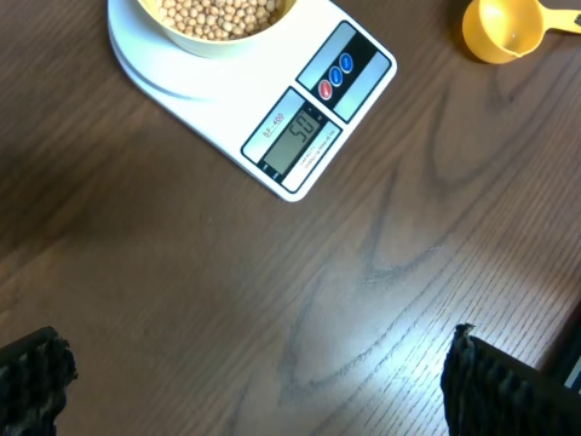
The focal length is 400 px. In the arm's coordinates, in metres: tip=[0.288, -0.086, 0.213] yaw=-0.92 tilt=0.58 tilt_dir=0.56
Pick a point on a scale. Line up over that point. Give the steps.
Scale: at (275, 102)
Where the gripper would land: (244, 294)
Error right in the picture ≈ 0.021 m
Error up in the picture ≈ 0.148 m
Picture right, in the arm's axes = (cos(yaw), sin(yaw)) = (cos(-0.92), sin(-0.92)) = (0.606, -0.796)
Picture up, in the arm's axes = (-sin(yaw), cos(yaw)) = (0.796, 0.606)
Move = error right * picture right + error up * picture up = 0.021 * (0.606, -0.796) + 0.148 * (0.796, 0.606) = (0.131, 0.073) m
Target = tip + move = (0.288, -0.086) + (0.131, 0.073) = (0.419, -0.013) m
Length of the move = sqrt(0.131^2 + 0.073^2) = 0.150 m
Lined up before moving (within 0.02 m)? 0.150 >= 0.02, so no
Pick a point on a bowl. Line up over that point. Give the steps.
Bowl: at (207, 49)
Where the gripper would land: (244, 294)
Error right in the picture ≈ -0.028 m
Error up in the picture ≈ 0.166 m
Picture right, in the arm's axes = (cos(yaw), sin(yaw)) = (cos(-0.92), sin(-0.92)) = (0.606, -0.796)
Picture up, in the arm's axes = (-sin(yaw), cos(yaw)) = (0.796, 0.606)
Move = error right * picture right + error up * picture up = -0.028 * (0.606, -0.796) + 0.166 * (0.796, 0.606) = (0.115, 0.123) m
Target = tip + move = (0.288, -0.086) + (0.115, 0.123) = (0.403, 0.037) m
Length of the move = sqrt(0.115^2 + 0.123^2) = 0.168 m
Lined up before moving (within 0.02 m)? 0.168 >= 0.02, so no
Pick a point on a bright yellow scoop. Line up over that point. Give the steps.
Bright yellow scoop: at (506, 24)
Where the gripper would land: (244, 294)
Error right in the picture ≈ 0.223 m
Error up in the picture ≈ 0.231 m
Picture right, in the arm's axes = (cos(yaw), sin(yaw)) = (cos(-0.92), sin(-0.92)) = (0.606, -0.796)
Picture up, in the arm's axes = (-sin(yaw), cos(yaw)) = (0.796, 0.606)
Move = error right * picture right + error up * picture up = 0.223 * (0.606, -0.796) + 0.231 * (0.796, 0.606) = (0.319, -0.038) m
Target = tip + move = (0.288, -0.086) + (0.319, -0.038) = (0.607, -0.124) m
Length of the move = sqrt(0.319^2 + (-0.038)^2) = 0.321 m
Lined up before moving (within 0.02 m)? 0.321 >= 0.02, so no
